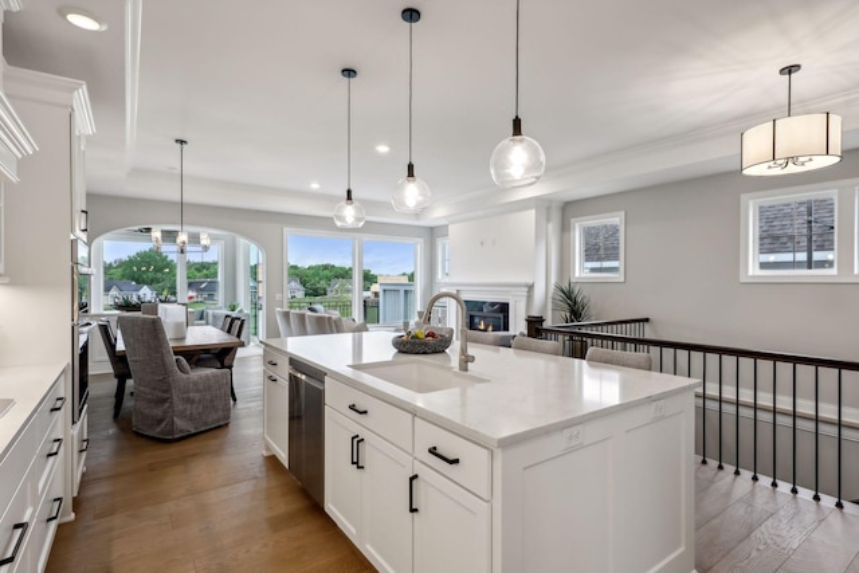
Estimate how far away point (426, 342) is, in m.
2.71
